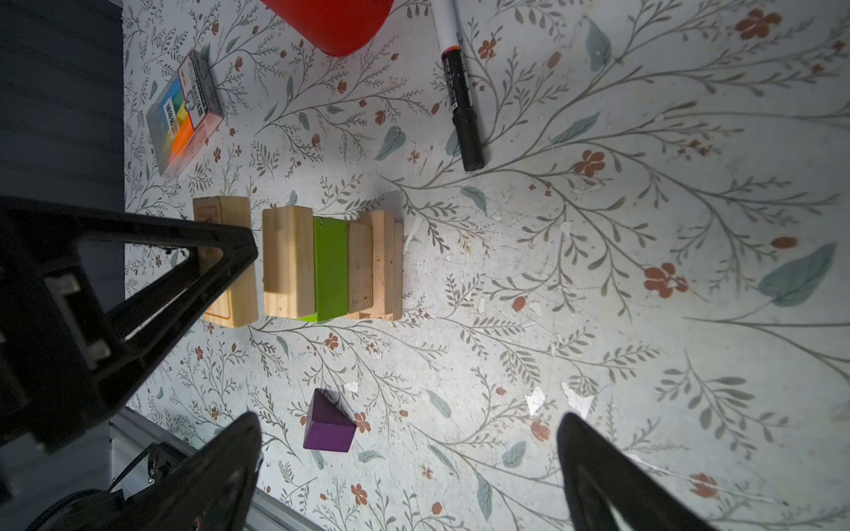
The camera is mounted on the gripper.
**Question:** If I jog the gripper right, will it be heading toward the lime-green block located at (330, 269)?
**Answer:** Nope

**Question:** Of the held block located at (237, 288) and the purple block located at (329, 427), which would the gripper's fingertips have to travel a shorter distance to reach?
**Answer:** held block

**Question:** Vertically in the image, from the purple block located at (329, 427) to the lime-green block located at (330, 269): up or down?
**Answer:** up

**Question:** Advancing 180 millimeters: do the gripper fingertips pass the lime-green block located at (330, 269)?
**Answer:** Yep

